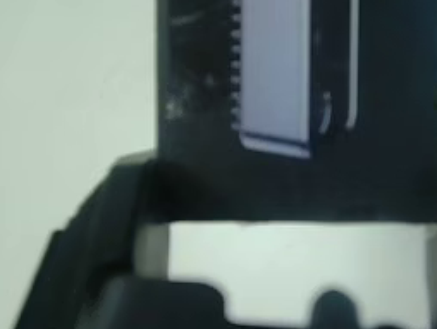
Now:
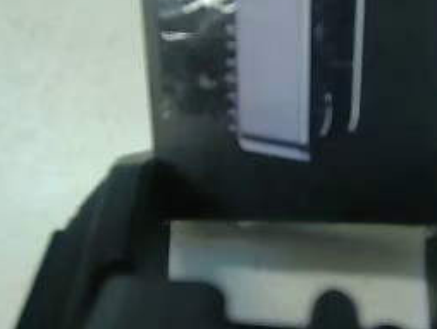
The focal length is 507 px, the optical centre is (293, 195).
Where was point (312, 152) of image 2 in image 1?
moved
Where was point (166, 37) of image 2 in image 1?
moved
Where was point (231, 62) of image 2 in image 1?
moved
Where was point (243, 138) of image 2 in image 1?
moved
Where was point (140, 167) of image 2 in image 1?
on the gripper
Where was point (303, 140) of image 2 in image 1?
moved
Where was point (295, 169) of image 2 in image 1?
moved
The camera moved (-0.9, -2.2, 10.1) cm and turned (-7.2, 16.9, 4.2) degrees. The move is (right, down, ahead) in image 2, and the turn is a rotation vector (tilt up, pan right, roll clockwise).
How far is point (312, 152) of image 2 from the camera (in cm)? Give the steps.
In image 1: it moved, so can't triangulate
Estimated depth ≈ 10.0 cm
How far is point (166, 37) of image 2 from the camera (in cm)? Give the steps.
In image 1: it moved, so can't triangulate
Estimated depth ≈ 10.0 cm
